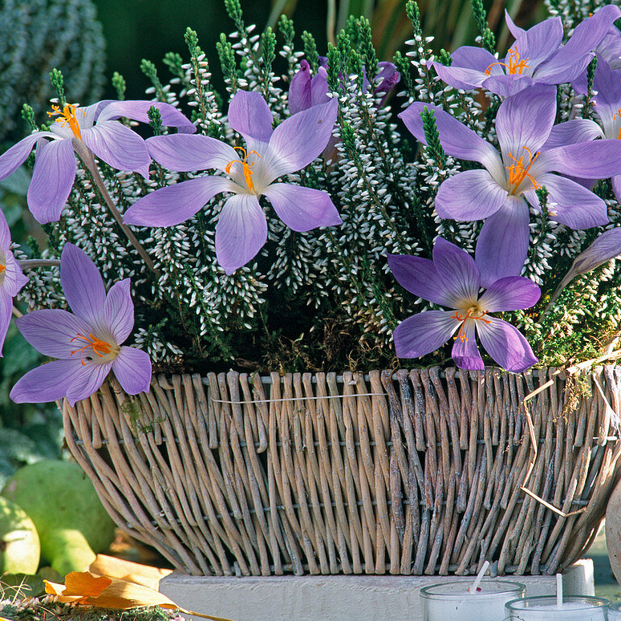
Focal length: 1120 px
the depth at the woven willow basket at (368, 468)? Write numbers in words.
Forty-nine centimetres.

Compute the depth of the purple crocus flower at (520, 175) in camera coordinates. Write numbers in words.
Forty-five centimetres.

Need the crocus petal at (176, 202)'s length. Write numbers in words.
Five centimetres.

